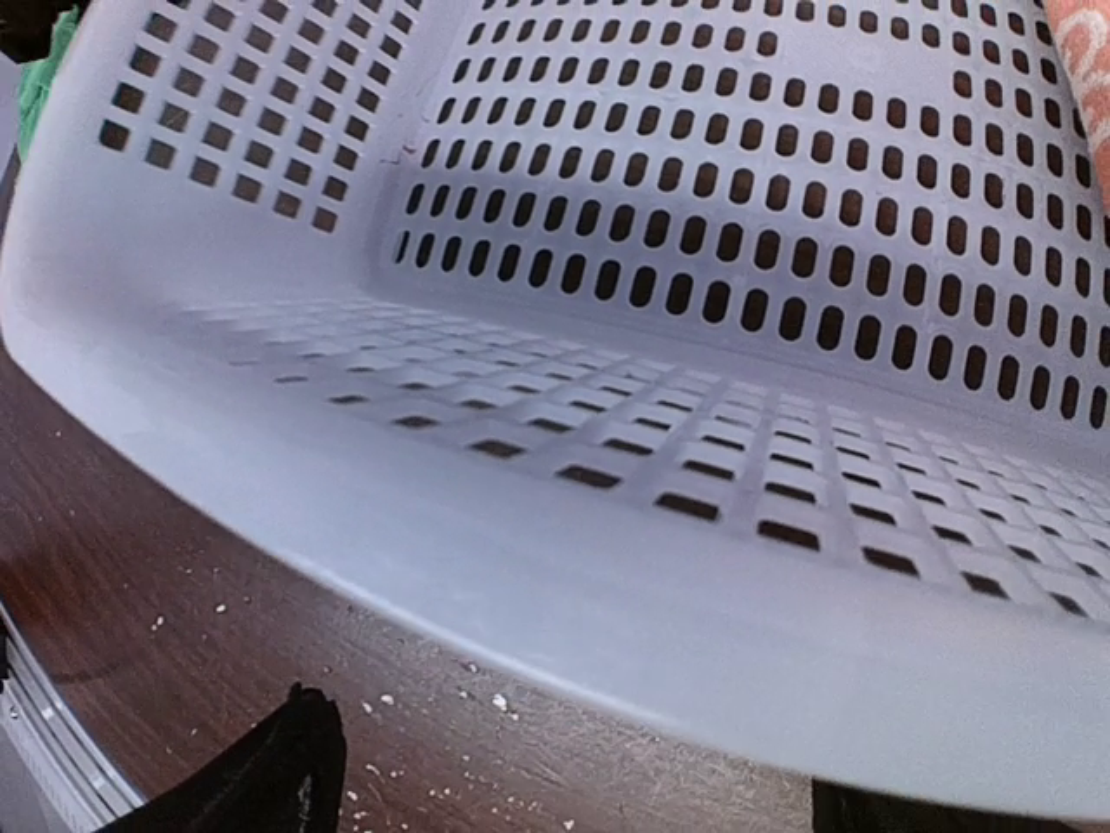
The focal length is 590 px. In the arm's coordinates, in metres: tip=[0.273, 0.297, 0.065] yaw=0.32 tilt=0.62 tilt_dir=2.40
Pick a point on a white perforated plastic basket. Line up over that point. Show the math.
White perforated plastic basket: at (649, 346)
Where the gripper would land: (641, 649)
Offset right in the picture ≈ 0.005 m
Offset up in the picture ≈ 0.077 m
Picture right, in the arm's axes = (cos(yaw), sin(yaw)) = (cos(0.32), sin(0.32)) = (0.949, 0.315)
Picture up, in the arm's axes = (-sin(yaw), cos(yaw)) = (-0.315, 0.949)
Move = offset right × picture right + offset up × picture up = 0.005 × (0.949, 0.315) + 0.077 × (-0.315, 0.949) = (-0.020, 0.075) m
Target = tip + move = (0.273, 0.297) + (-0.020, 0.075) = (0.253, 0.372) m
Distance to move = √((-0.020)² + 0.075²) = 0.078 m
Lined up before moving (within 0.02 m)? 0.078 ≥ 0.02, so no
